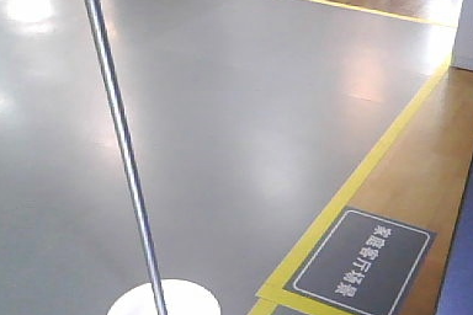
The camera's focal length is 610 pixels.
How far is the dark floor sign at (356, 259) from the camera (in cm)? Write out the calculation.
Physical size ≈ 29.3 cm
Edge pixels: (317, 246), (410, 278)
Size in pixels = sqrt((410 - 317)^2 + (278 - 246)^2) = 98 px
Distance = focal length * physical size / size in pixels = 610 * 29.3 / 98 = 182.4 cm
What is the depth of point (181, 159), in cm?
221.9
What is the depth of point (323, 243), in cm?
184.4
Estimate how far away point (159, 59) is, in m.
2.964
